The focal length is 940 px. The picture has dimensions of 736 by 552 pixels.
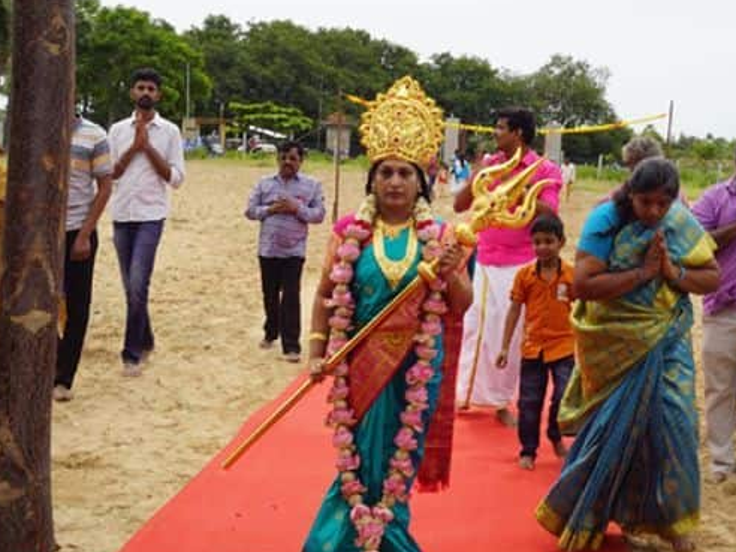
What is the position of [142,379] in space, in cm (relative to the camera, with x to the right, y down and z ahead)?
(-172, 79, 728)

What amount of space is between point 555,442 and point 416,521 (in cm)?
144

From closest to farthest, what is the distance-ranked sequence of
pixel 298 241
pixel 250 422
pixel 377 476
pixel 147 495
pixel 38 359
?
1. pixel 38 359
2. pixel 377 476
3. pixel 147 495
4. pixel 250 422
5. pixel 298 241

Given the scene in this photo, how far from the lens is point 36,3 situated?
2108mm

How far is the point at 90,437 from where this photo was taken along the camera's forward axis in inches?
231

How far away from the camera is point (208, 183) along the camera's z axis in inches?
1159

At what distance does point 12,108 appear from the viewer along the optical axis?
2151 millimetres

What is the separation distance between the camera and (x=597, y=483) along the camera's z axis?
4.13 m

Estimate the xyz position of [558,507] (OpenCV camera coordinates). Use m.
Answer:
(0.88, 1.07, 4.26)

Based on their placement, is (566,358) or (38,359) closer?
(38,359)

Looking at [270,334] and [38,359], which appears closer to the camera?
[38,359]

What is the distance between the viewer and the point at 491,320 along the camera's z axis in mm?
6458

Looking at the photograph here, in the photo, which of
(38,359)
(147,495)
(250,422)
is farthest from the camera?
(250,422)

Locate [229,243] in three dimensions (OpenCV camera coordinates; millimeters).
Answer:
(-2327, -554, 15931)

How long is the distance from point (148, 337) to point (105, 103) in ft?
172

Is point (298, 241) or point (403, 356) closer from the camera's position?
point (403, 356)

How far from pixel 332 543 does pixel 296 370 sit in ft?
14.0

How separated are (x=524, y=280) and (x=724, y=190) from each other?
50.8 inches

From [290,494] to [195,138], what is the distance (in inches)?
2239

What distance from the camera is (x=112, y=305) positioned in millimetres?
10038

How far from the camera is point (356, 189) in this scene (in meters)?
29.5

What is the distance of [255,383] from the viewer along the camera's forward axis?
7.30 metres

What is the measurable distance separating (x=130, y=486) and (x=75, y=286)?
6.31ft
